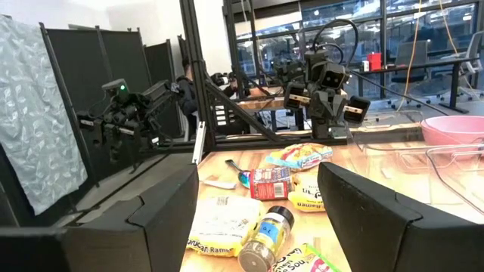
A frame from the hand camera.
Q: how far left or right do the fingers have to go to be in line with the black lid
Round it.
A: 5 cm to the right.
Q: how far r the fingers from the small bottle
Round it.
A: Roughly 22 cm.
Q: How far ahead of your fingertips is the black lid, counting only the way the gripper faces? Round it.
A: Roughly 21 cm.
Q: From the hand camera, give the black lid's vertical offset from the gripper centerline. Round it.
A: 18 cm down.
